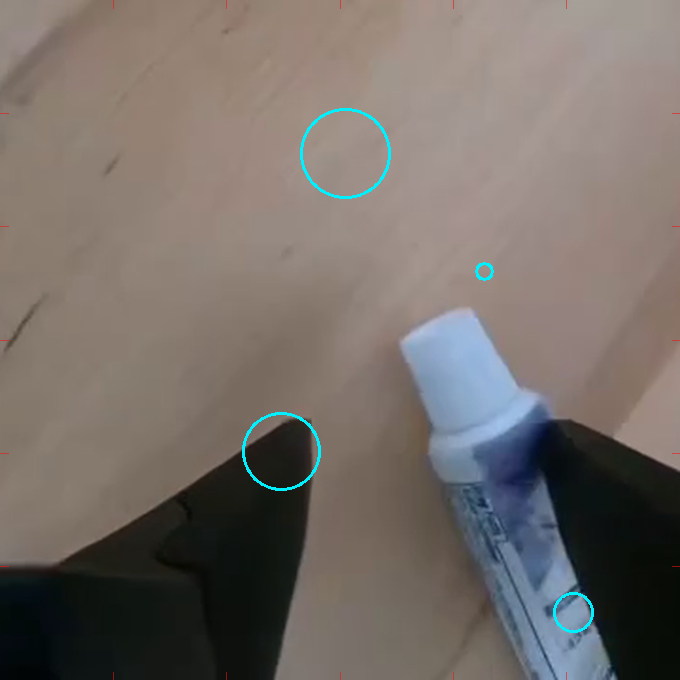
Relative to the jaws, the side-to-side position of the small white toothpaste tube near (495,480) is 1 cm to the right.
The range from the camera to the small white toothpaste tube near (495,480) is 11 cm.
